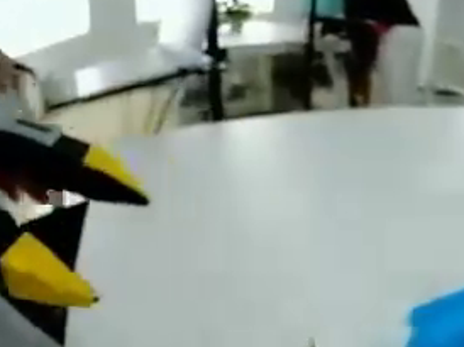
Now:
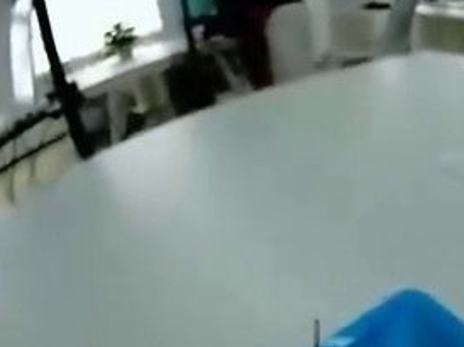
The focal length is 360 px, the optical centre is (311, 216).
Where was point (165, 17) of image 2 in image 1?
[280, 2]
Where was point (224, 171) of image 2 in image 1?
[371, 170]
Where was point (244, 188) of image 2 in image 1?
[390, 188]
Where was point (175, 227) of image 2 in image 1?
[337, 202]
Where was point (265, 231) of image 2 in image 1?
[409, 223]
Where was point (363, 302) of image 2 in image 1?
out of view
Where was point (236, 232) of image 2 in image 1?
[388, 218]
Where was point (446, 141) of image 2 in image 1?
out of view
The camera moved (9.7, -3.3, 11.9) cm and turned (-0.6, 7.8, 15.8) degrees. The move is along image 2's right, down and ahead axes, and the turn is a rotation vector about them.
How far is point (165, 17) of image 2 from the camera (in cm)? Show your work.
Match in image 1: (280, 2)
Lens distortion: too large to triangulate
Depth by eye: about 321.4 cm
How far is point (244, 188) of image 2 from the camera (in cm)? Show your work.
Match in image 1: (390, 188)
Lens distortion: small
With the camera's turn undone = (390, 188) rotated by (0.6, -7.8, -15.8) degrees = (330, 171)
Disparity in x = 330 - 244 = 86 px
Pixels from centre = 330 - 311 = 19 px
Depth = (focal length * move right - pixels from centre * move ahead) / disparity = (360 * 9.7 - 19 * 11.9) / 86 = (3492 - 226.1) / 86 = 3265.9 / 86 = 38.0 cm
